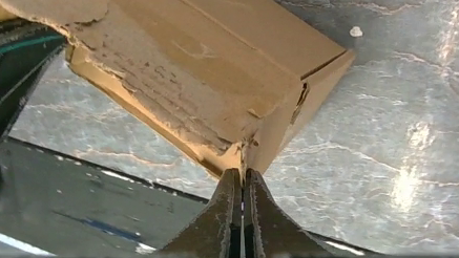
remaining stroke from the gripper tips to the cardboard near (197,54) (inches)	1.2
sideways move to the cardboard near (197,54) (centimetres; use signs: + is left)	1.5
